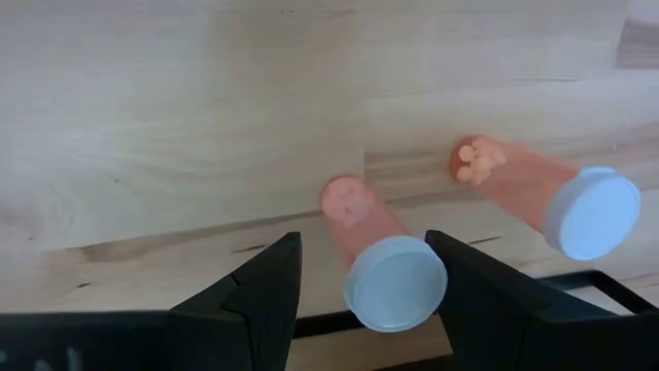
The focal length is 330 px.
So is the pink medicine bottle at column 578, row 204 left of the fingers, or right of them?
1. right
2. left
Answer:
1
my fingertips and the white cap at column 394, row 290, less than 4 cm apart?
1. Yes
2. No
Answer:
1
